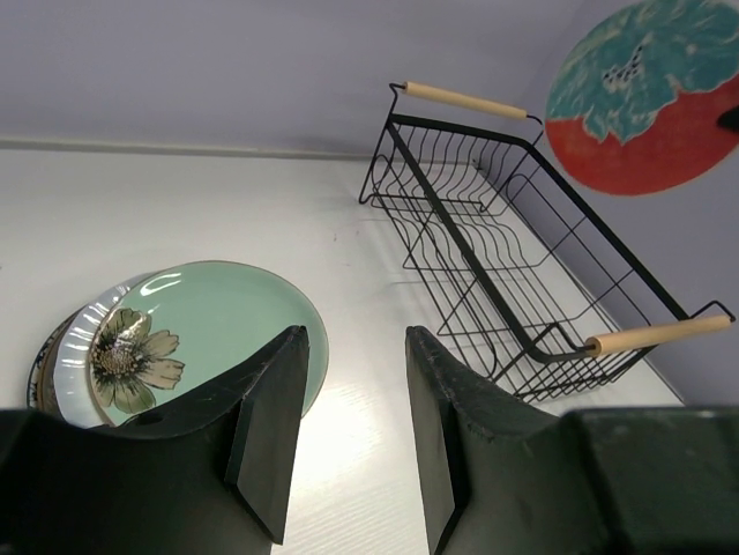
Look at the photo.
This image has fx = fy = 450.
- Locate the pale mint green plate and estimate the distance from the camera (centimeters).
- <213, 330>, 42.2 cm
